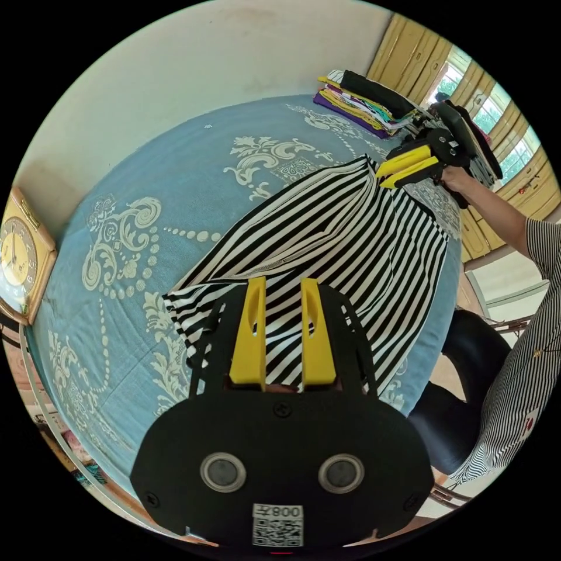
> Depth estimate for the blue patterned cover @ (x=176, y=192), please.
27.5 centimeters
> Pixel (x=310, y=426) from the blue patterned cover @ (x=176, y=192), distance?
41.3 centimeters
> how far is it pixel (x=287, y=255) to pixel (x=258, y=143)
35.2 centimeters
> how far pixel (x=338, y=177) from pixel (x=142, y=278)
46.5 centimeters
